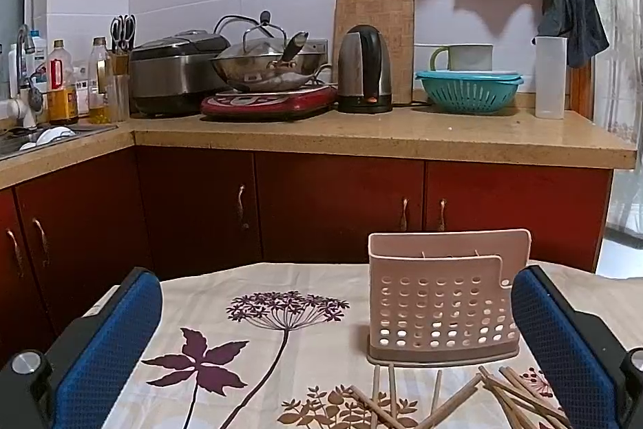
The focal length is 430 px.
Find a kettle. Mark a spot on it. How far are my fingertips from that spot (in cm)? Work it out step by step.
Where the fingertips would meet: pixel (337, 264), depth ≈ 13.1 cm
Kettle: pixel (363, 55), depth ≈ 106.0 cm
Ahead = object depth - fingertip depth = 106.0 - 13.1 = 92.9 cm
Right of the fingertips ≈ 6.4 cm
Down from the fingertips ≈ -28.3 cm
Total distance = sqrt(ahead^2 + right^2 + down^2) = sqrt(92.9^2 + 6.4^2 + (-28.3)^2) = 97.3 cm
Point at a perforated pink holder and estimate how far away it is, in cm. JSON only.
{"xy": [439, 291], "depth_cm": 41.7}
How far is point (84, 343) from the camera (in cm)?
7.2
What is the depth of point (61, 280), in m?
0.76
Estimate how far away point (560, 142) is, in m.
0.72
